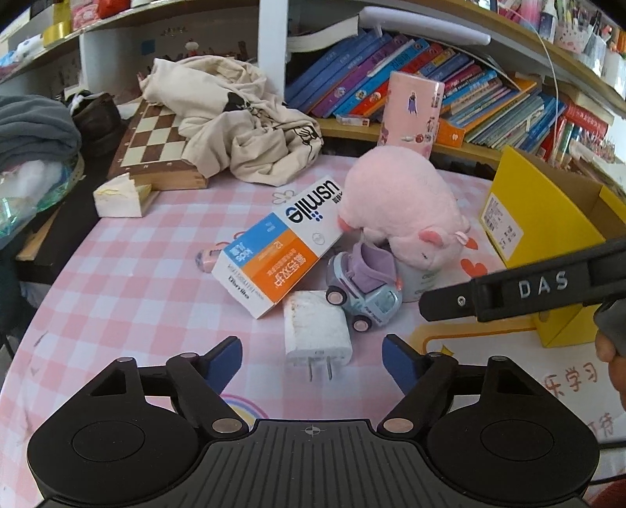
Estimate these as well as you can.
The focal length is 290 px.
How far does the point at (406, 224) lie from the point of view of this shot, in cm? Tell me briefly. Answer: Looks like 19.4 cm.
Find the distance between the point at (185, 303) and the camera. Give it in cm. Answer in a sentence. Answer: The camera is 22.9 cm from the point at (185, 303).
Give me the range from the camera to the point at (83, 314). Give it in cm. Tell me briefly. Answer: Somewhere near 20.6 cm.
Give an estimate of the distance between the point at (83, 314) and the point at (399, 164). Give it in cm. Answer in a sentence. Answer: The distance is about 29.8 cm.
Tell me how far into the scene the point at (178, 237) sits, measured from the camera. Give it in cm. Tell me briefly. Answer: Depth: 28.9 cm.
